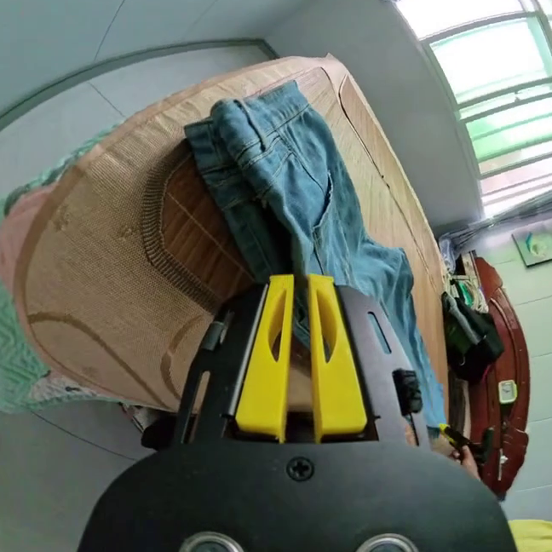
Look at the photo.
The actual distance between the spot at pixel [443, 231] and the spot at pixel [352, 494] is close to 284 centimeters.
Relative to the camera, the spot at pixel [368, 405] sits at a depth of 6 centimeters.
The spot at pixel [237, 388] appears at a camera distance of 7 centimeters.
